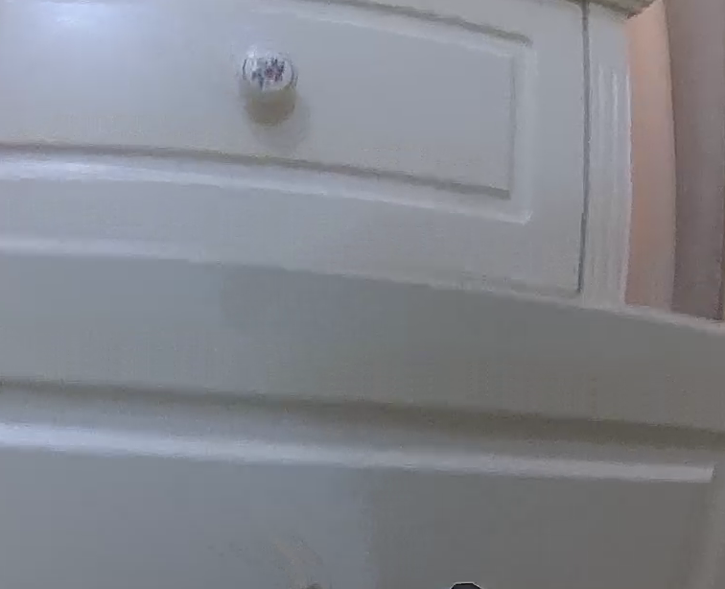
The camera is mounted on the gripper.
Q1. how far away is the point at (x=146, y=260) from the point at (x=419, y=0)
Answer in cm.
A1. 28.7 centimetres

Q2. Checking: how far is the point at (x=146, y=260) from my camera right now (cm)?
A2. 17.4 centimetres

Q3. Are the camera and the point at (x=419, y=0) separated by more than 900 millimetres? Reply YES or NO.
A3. NO

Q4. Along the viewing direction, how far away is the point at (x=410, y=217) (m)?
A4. 0.391 metres

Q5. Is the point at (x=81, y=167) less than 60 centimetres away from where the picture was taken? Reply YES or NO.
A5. YES

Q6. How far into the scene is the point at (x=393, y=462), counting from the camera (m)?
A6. 0.195 metres

